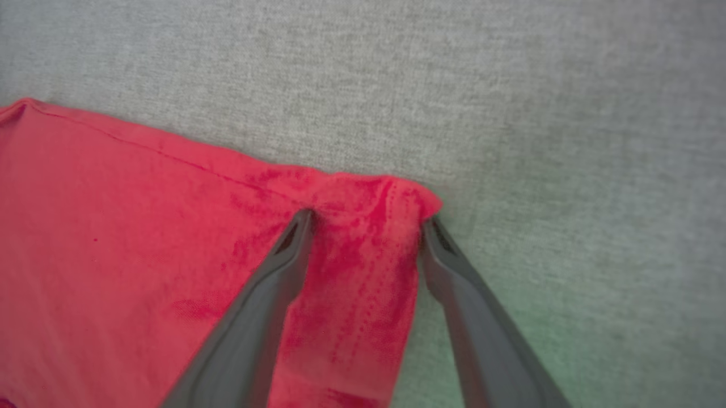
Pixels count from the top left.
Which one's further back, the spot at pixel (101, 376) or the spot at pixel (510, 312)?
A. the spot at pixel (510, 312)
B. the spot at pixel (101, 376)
B
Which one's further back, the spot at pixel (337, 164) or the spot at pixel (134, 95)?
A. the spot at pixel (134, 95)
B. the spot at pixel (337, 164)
A
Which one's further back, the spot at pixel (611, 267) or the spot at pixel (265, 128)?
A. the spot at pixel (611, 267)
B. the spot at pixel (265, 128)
B
